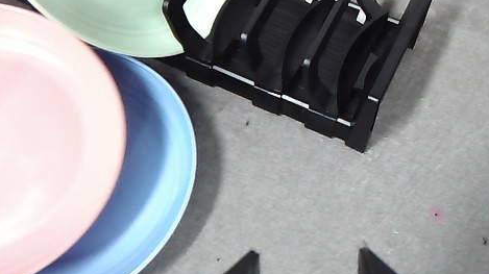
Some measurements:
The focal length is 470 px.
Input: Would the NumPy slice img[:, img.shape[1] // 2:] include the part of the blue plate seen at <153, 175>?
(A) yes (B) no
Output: (B) no
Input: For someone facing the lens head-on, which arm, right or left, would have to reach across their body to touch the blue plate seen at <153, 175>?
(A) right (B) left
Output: (B) left
